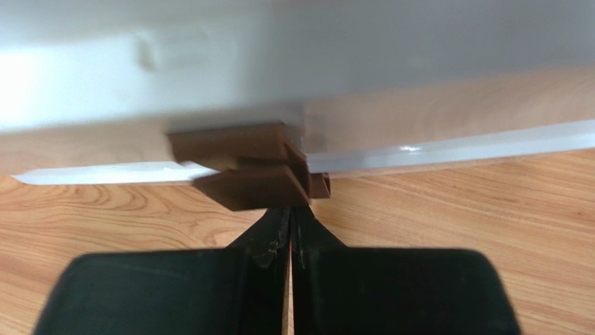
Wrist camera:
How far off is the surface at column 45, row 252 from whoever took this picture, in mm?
about 214 mm

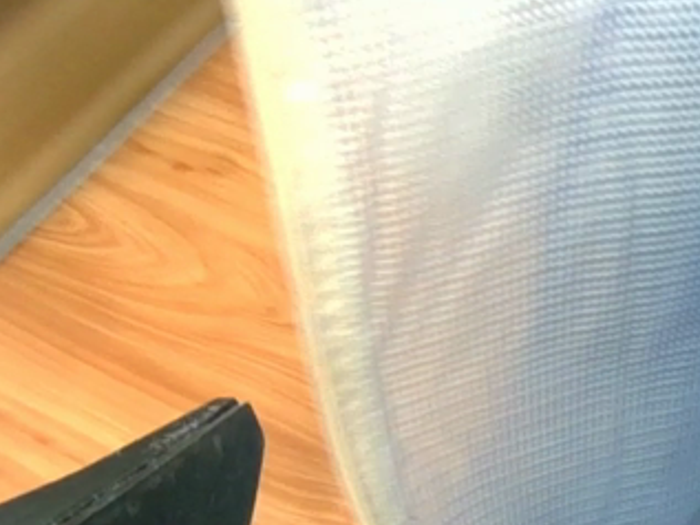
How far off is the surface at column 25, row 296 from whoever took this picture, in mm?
about 613 mm

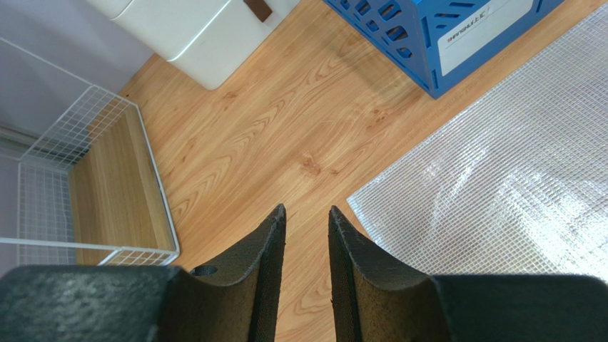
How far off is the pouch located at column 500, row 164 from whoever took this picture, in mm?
about 260 mm

